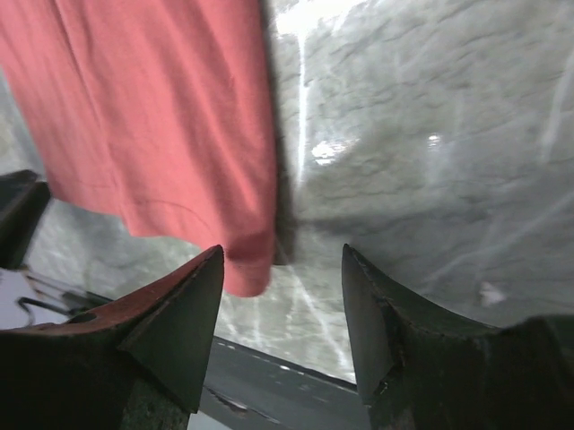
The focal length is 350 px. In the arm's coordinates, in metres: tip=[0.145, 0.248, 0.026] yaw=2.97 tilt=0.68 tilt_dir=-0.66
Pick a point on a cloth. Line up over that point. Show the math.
Cloth: at (142, 94)
Where the gripper would land: (304, 237)
Error right in the image ≈ -0.094 m
Error up in the image ≈ 0.052 m
Image right, in the arm's axes = (cos(yaw), sin(yaw)) = (cos(2.97), sin(2.97)) = (-0.985, 0.171)
Image up, in the arm's axes = (-sin(yaw), cos(yaw)) = (-0.171, -0.985)
Move = error right × image right + error up × image up = -0.094 × (-0.985, 0.171) + 0.052 × (-0.171, -0.985) = (0.084, -0.067) m
Goal = tip + move = (0.145, 0.248) + (0.084, -0.067) = (0.229, 0.181) m
Length of the move = √(0.084² + (-0.067)²) = 0.107 m
Lined up before the move (within 0.02 m)? 0.107 ≥ 0.02, so no
